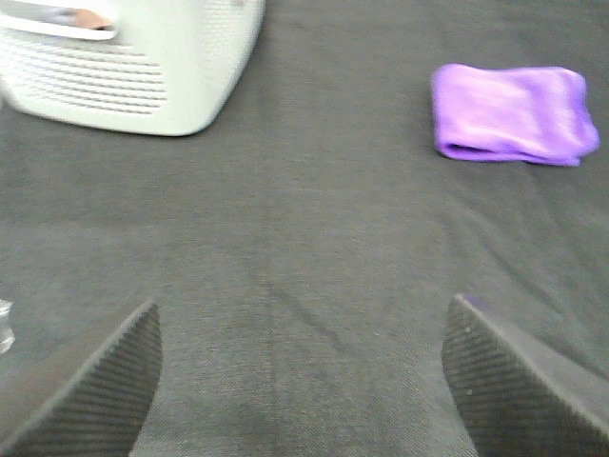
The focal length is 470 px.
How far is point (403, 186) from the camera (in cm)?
49.1
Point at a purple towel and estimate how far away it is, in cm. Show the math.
Location: (527, 114)
Edge pixels: (435, 112), (590, 117)
Span in pixels = √((590 - 435)² + (117 - 112)²) = 155 px
Actual span ≈ 17.4 cm
Depth = focal length · actual span / span in pixels = 470 · 17.4 / 155 = 52.8 cm
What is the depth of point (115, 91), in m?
0.47
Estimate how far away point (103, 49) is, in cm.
43.0
